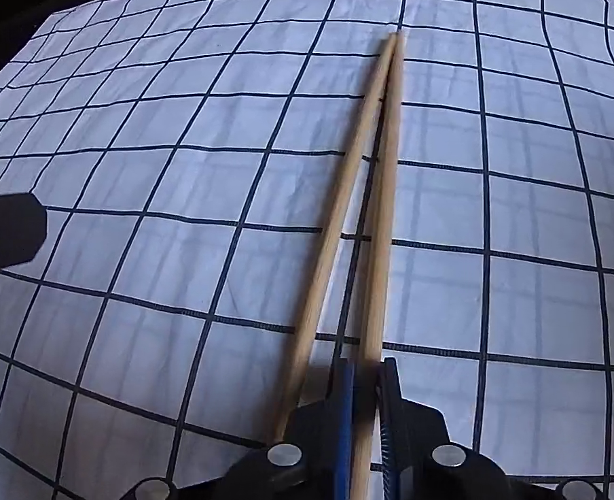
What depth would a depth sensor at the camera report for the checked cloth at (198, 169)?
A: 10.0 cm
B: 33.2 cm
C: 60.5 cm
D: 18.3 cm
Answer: D
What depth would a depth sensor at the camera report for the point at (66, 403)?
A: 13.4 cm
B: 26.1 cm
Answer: A
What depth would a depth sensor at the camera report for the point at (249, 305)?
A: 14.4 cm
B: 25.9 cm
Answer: A
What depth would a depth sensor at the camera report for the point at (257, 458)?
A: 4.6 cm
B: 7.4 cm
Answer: B
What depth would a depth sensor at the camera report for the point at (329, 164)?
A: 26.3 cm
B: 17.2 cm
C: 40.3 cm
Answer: B
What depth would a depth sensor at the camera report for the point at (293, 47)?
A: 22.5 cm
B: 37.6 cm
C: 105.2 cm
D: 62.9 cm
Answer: A
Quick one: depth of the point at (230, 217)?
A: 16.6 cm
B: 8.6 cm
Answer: A
